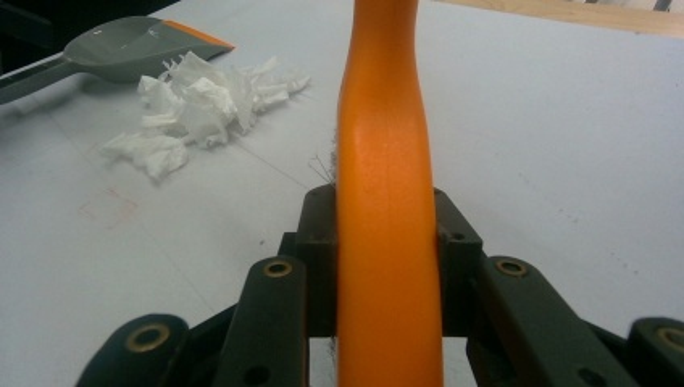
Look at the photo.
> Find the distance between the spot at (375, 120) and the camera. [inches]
3.3 in
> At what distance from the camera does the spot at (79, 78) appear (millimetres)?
412 mm
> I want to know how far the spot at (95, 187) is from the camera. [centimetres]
27.3 cm
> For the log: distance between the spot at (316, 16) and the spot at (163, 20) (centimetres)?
23.8 cm
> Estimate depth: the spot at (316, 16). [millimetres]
432 mm
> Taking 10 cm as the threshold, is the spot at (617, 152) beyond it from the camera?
Yes
